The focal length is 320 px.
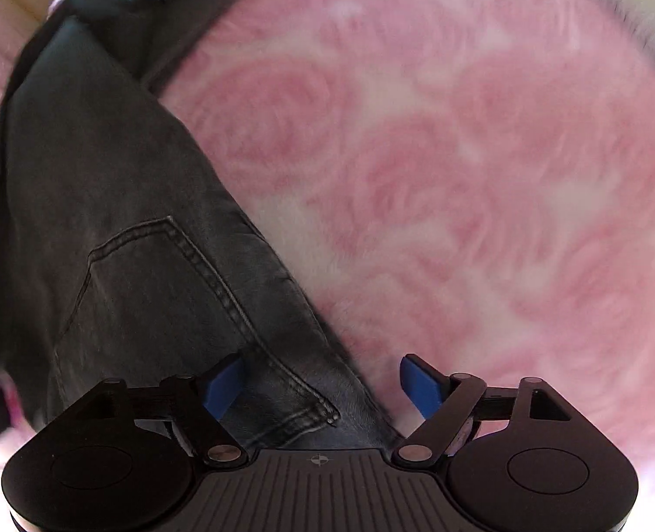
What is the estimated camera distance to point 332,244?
159mm

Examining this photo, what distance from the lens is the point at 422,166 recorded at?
15.3 cm

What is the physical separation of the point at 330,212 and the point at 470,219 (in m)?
0.071

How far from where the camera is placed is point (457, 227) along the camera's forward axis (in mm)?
151

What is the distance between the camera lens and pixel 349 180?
0.158m

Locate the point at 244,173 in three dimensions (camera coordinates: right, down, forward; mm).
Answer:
(-45, -50, 165)

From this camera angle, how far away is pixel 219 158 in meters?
0.167

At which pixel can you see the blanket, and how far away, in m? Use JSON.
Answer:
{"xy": [473, 176], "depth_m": 0.150}

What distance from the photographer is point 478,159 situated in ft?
0.490

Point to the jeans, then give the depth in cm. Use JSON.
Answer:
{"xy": [116, 241], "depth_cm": 13.3}

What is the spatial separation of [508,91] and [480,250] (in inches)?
3.97

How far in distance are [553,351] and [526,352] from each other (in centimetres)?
1.9

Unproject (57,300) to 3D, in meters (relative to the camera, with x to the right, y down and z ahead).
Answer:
(-0.158, 0.018, 0.138)

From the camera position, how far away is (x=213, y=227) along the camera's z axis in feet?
0.522

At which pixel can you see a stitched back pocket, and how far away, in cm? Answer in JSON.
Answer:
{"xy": [177, 311], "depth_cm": 13.0}

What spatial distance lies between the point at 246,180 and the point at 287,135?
3.3 centimetres

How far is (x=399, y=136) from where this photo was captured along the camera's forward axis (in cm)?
15.5
